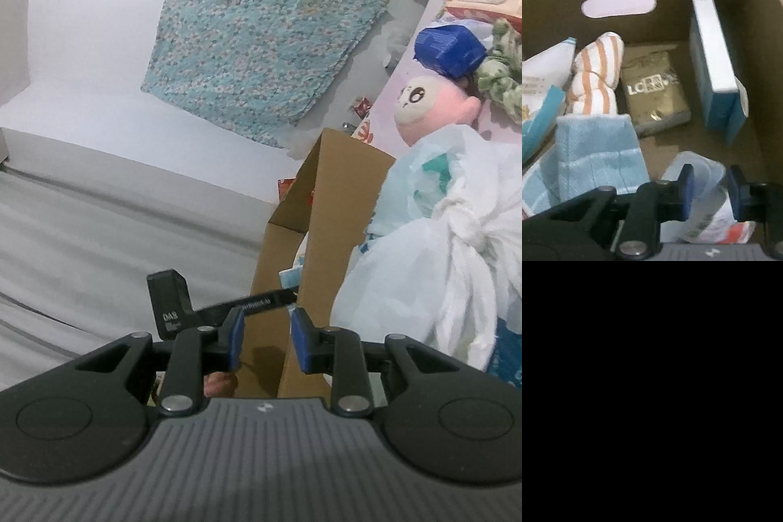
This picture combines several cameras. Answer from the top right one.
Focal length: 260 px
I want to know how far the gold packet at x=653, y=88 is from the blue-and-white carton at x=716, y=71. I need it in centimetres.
6.6cm.
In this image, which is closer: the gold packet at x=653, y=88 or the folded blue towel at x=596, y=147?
The folded blue towel.
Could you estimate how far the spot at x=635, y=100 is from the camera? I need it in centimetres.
23.7cm.
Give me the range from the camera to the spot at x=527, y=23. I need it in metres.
0.255m.
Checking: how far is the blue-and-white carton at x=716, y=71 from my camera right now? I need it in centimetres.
19.5cm.
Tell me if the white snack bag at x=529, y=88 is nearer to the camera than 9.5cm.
No.
